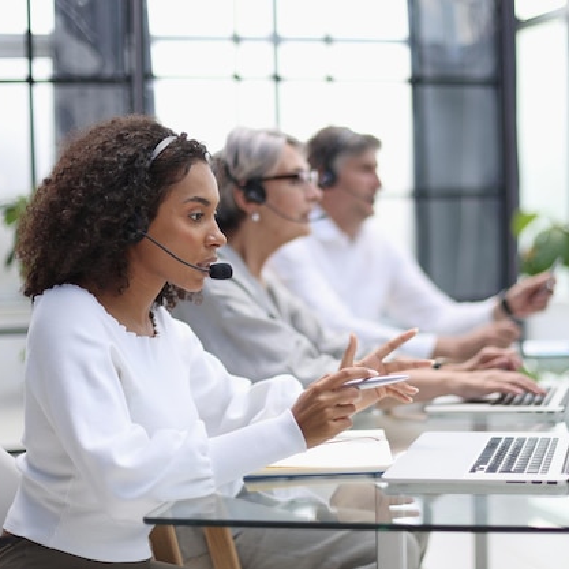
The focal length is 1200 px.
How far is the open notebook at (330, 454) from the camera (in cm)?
186.5
